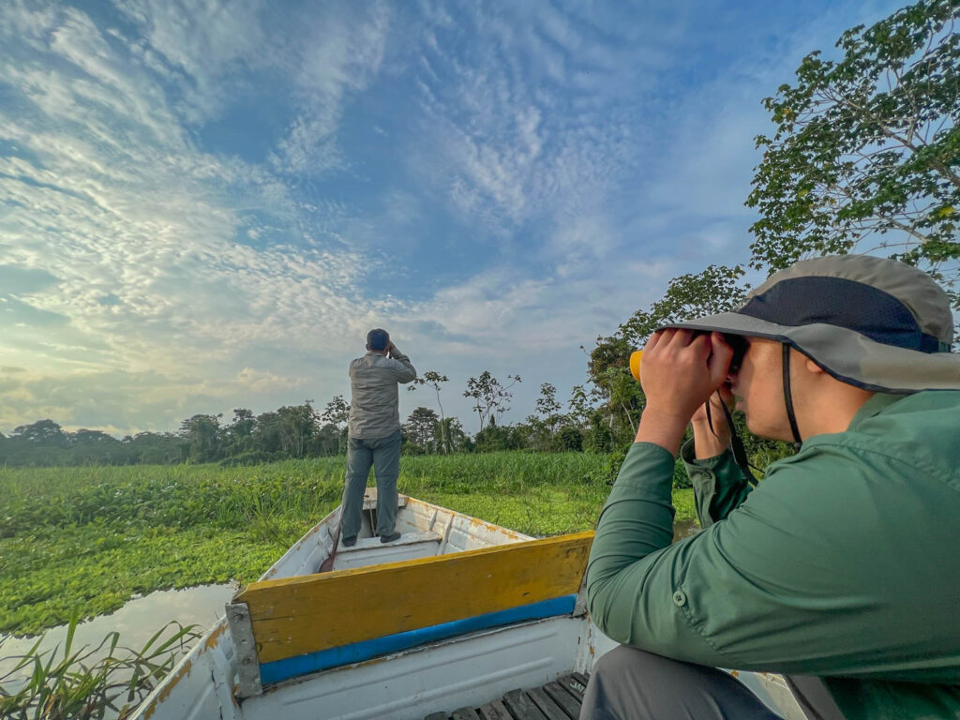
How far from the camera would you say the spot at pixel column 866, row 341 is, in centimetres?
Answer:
74.4 centimetres, roughly.
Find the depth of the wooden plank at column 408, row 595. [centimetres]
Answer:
The wooden plank at column 408, row 595 sits about 142.5 centimetres away.
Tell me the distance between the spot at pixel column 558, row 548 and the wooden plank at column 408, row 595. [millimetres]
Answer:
About 455 millimetres apart.
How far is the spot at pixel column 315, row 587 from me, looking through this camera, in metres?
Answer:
It's about 1.303 metres away.
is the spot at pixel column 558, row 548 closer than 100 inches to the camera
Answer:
Yes
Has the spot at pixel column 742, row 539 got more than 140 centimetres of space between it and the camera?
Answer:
No
